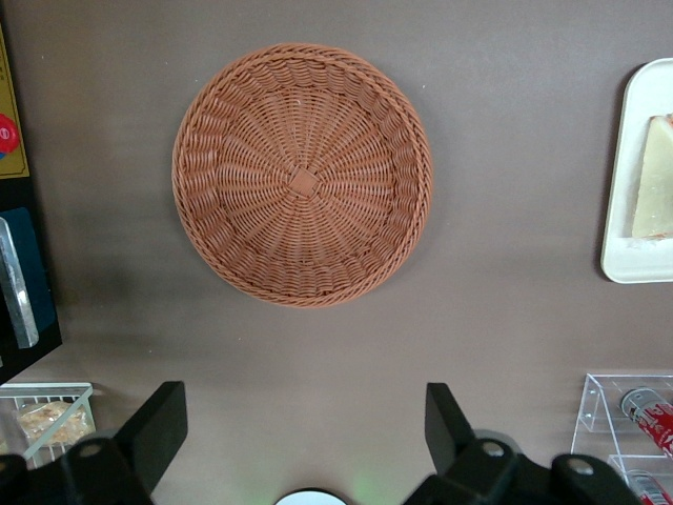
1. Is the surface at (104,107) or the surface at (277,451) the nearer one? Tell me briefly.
Closer: the surface at (104,107)
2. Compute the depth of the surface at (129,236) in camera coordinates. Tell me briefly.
About 53.7 centimetres from the camera.
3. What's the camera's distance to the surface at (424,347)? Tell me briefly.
About 57.3 centimetres from the camera.
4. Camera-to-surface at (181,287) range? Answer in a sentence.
That's 55.8 centimetres.
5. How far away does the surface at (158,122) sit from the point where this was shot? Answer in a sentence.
It's about 49.2 centimetres away.
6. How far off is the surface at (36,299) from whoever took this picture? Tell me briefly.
About 50.6 centimetres.
